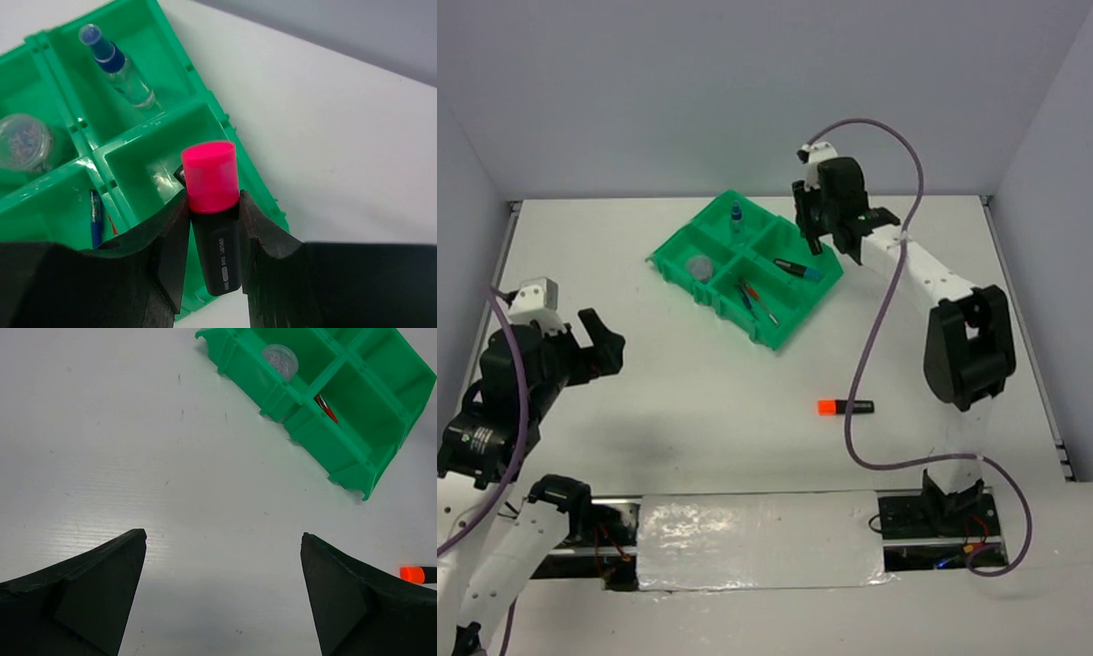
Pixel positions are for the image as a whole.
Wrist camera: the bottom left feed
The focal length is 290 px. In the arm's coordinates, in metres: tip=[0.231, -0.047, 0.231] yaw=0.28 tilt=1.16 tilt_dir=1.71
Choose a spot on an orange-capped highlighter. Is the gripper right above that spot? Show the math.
Orange-capped highlighter: at (425, 575)
Spot straight below the gripper: (173, 562)
Error right in the image ≈ 0.393 m
Error up in the image ≈ -0.013 m
Image right, in the arm's axes = (cos(yaw), sin(yaw)) = (cos(0.28), sin(0.28)) = (0.961, 0.276)
Image up, in the arm's axes = (-sin(yaw), cos(yaw)) = (-0.276, 0.961)
Move = error right × image right + error up × image up = 0.393 × (0.961, 0.276) + (-0.013) × (-0.276, 0.961) = (0.381, 0.096) m
Target = tip + move = (0.231, -0.047) + (0.381, 0.096) = (0.612, 0.049) m
Distance to move = √(0.381² + 0.096²) = 0.393 m
Lined up (within 0.02 m)? 0.393 ≥ 0.02, so no
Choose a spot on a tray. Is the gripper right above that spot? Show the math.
Tray: at (379, 451)
Spot straight below the gripper: (173, 562)
Error right in the image ≈ 0.319 m
Error up in the image ≈ 0.182 m
Image right, in the arm's axes = (cos(yaw), sin(yaw)) = (cos(0.28), sin(0.28)) = (0.961, 0.276)
Image up, in the arm's axes = (-sin(yaw), cos(yaw)) = (-0.276, 0.961)
Move = error right × image right + error up × image up = 0.319 × (0.961, 0.276) + 0.182 × (-0.276, 0.961) = (0.256, 0.263) m
Target = tip + move = (0.231, -0.047) + (0.256, 0.263) = (0.487, 0.216) m
Distance to move = √(0.256² + 0.263²) = 0.367 m
Lined up (within 0.02 m)? 0.367 ≥ 0.02, so no
